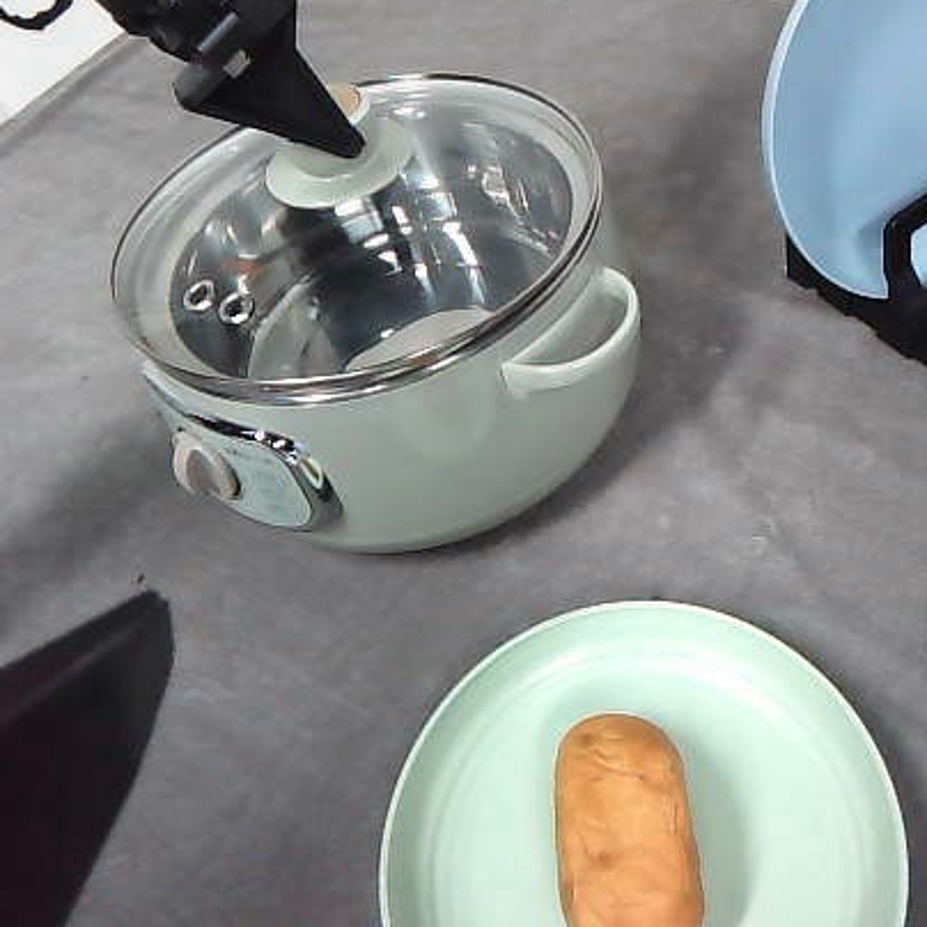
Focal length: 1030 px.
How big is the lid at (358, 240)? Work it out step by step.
Real size ≈ 23.9 cm
Opposite edges: (125, 324), (594, 156)
Apparent size = √((594 − 125)² + (324 − 156)²) = 498 px
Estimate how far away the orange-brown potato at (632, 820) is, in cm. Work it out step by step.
Real size ≈ 4.8 cm
Opposite edges: (556, 826), (688, 817)
Apparent size = √((688 − 556)² + (826 − 817)²) = 132 px
Distance = focal length × real size ÷ apparent size = 1030 × 4.8 ÷ 132 = 37.5 cm
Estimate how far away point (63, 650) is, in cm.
9.2
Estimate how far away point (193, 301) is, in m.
0.533
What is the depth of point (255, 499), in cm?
48.3
